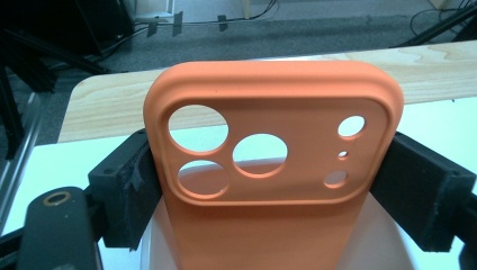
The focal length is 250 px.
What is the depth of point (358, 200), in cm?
9.0
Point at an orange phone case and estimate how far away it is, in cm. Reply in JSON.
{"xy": [272, 222], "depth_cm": 9.3}
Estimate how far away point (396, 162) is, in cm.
8.2
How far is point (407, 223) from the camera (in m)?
0.077
